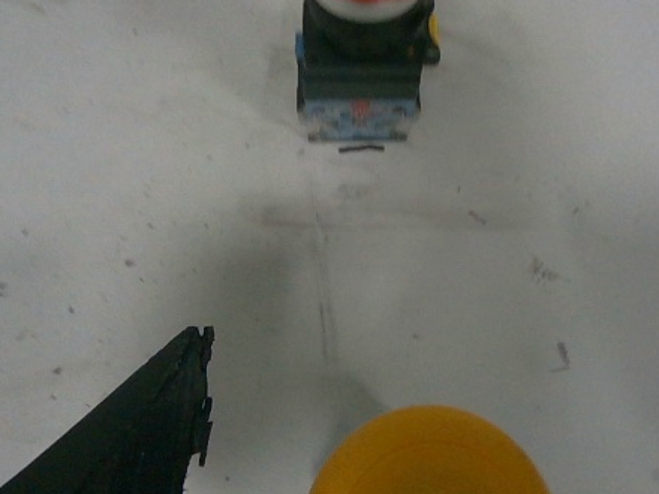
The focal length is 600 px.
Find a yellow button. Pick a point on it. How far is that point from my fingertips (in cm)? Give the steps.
Where the fingertips would meet: at (426, 329), depth ≈ 10.0 cm
Yellow button: at (432, 478), depth ≈ 8.7 cm
Ahead = object depth - fingertip depth = 8.7 - 10.0 = -1.3 cm
Right of the fingertips ≈ 0.0 cm
Down from the fingertips ≈ 1.9 cm
Distance = √(ahead² + right² + down²) = √((-1.3)² + 0.0² + 1.9²) = 2.3 cm
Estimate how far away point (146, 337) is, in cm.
16.8
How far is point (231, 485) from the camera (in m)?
0.154
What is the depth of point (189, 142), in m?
0.193
